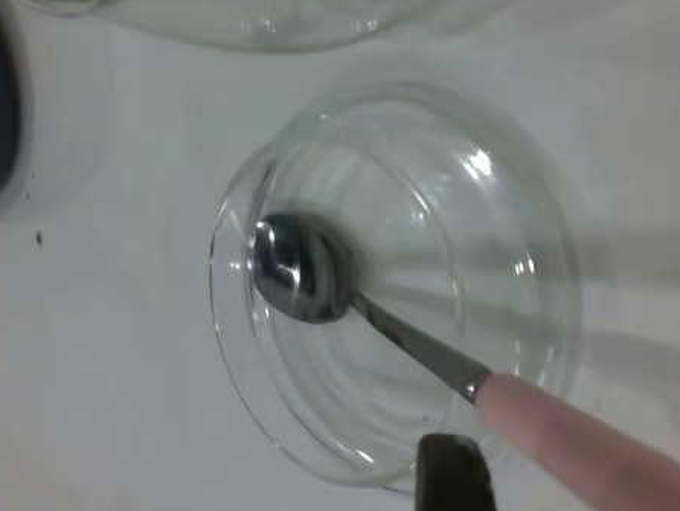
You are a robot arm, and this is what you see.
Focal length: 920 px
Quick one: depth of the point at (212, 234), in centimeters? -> Looks like 25.4 centimeters.
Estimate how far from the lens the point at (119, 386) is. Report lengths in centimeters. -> The point at (119, 386) sits about 30.0 centimeters away.
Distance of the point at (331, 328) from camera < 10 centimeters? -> Nope
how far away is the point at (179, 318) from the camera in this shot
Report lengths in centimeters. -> 27.1 centimeters from the camera.
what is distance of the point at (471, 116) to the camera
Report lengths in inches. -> 7.5 inches.
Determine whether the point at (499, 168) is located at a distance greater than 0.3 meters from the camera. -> Nope
